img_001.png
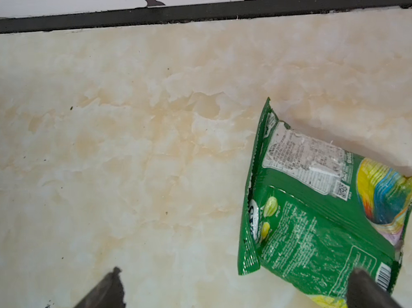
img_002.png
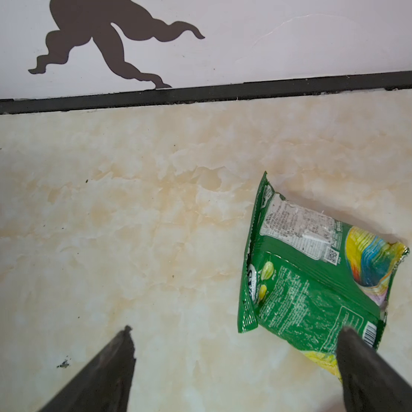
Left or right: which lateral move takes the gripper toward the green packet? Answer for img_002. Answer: right
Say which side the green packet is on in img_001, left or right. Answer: right
